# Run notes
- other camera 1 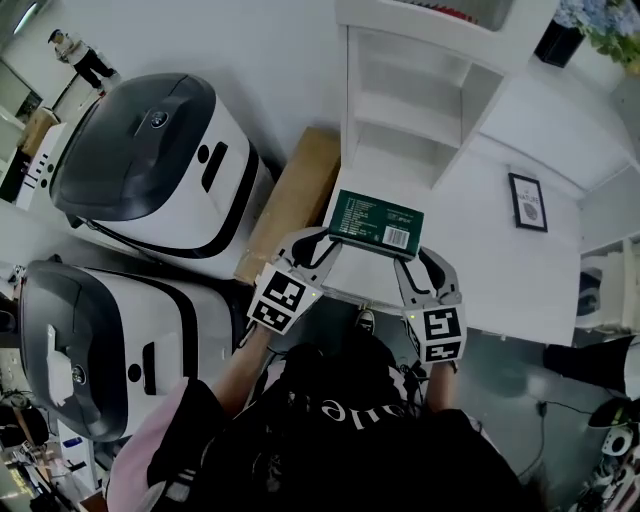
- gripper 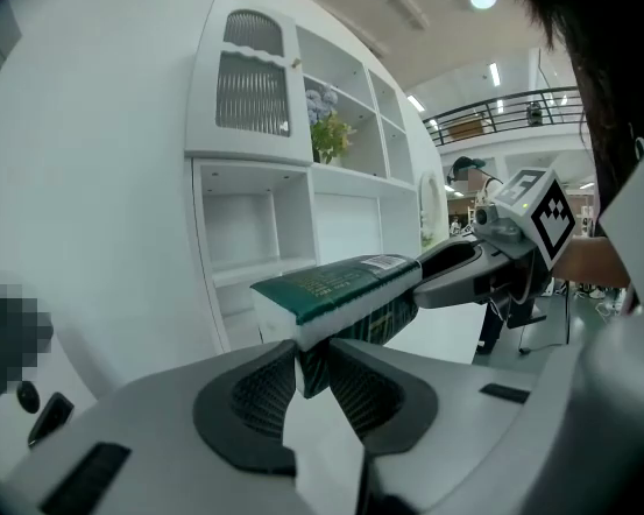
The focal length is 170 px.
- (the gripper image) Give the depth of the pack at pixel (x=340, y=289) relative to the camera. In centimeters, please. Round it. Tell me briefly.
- 12 cm from the camera.
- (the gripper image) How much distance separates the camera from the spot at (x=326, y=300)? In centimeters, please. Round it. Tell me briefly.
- 11 cm or so.
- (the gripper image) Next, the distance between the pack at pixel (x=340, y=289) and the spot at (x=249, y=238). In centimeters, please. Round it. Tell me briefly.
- Looks like 54 cm.
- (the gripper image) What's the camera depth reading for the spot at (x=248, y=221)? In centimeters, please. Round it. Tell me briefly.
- 57 cm or so.
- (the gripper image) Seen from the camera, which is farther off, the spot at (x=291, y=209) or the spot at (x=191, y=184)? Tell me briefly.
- Looks like the spot at (x=291, y=209).
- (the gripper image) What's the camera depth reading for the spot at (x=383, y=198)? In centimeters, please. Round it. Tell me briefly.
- Its depth is about 100 cm.
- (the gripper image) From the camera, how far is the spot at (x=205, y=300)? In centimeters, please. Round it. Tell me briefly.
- Somewhere near 30 cm.
